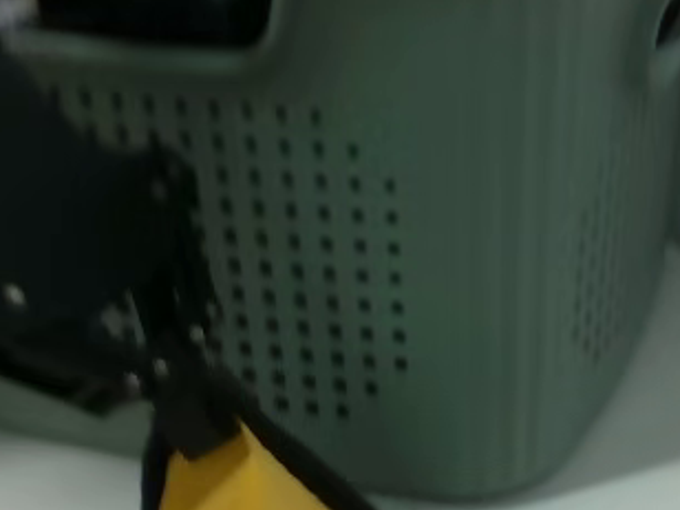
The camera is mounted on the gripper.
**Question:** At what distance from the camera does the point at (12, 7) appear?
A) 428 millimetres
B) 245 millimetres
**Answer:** A) 428 millimetres

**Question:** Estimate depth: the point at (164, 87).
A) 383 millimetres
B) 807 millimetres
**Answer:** A) 383 millimetres

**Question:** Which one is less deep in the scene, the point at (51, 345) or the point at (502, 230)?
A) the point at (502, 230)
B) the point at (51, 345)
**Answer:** B) the point at (51, 345)

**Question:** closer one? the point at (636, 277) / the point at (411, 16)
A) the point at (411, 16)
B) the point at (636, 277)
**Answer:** A) the point at (411, 16)

